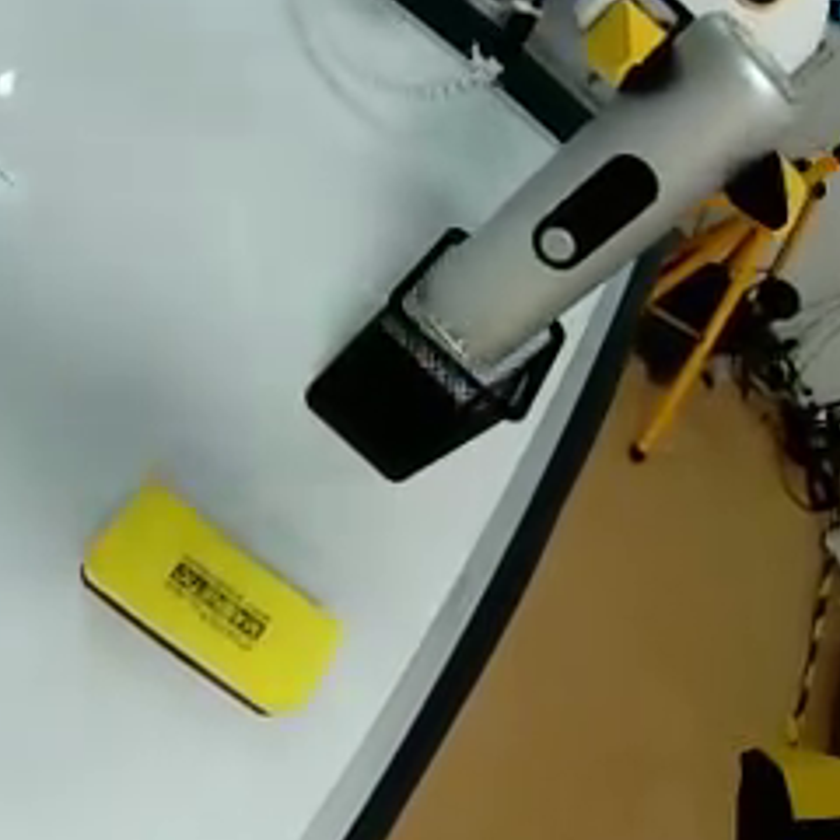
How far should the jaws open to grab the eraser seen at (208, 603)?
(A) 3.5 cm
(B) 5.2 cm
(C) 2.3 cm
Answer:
B
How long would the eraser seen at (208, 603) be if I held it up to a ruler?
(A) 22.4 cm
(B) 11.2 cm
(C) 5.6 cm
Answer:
B
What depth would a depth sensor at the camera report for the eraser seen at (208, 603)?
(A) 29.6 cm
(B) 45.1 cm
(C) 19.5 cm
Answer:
A
